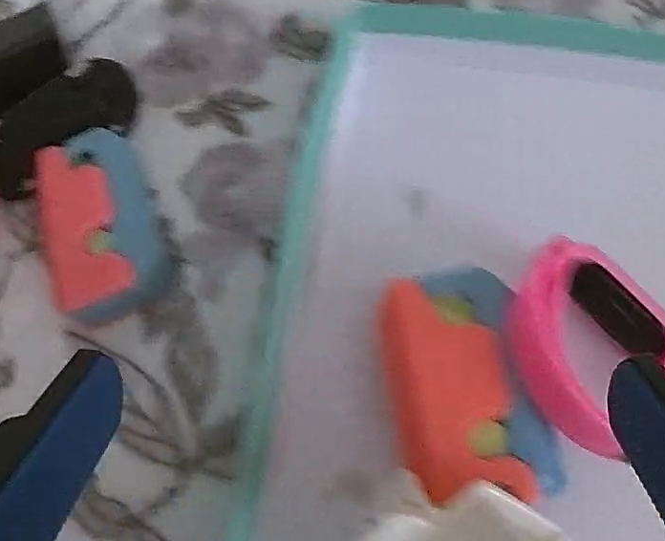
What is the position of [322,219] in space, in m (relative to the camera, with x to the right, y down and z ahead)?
(-0.003, -0.017, 0.194)

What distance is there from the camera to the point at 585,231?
0.18 metres

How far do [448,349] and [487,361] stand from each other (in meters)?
0.01

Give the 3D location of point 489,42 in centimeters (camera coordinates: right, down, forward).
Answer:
(5.7, -8.1, 19.6)

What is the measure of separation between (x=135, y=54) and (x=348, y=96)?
0.10 meters

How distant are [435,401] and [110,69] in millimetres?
164

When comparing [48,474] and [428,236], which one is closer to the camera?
[48,474]

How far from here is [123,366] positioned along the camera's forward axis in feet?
0.61

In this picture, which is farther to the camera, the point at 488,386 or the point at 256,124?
the point at 256,124

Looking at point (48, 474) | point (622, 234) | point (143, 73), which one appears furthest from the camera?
point (143, 73)

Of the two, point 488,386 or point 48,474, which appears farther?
point 488,386

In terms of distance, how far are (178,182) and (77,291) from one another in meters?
0.06

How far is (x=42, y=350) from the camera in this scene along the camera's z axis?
191 millimetres

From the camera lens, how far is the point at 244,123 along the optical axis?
21.6 centimetres

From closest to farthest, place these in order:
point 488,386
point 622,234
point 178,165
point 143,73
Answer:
point 488,386
point 622,234
point 178,165
point 143,73

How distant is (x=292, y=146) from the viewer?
0.21m

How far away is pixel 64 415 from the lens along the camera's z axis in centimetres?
8.7

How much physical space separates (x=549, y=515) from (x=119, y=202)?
6.59 inches

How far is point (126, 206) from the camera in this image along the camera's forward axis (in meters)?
0.19

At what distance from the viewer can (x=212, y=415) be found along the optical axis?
177mm

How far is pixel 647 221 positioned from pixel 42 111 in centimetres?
22.2

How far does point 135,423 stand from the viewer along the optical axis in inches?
7.02

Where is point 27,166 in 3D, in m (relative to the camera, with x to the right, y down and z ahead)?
(-0.120, -0.037, 0.205)
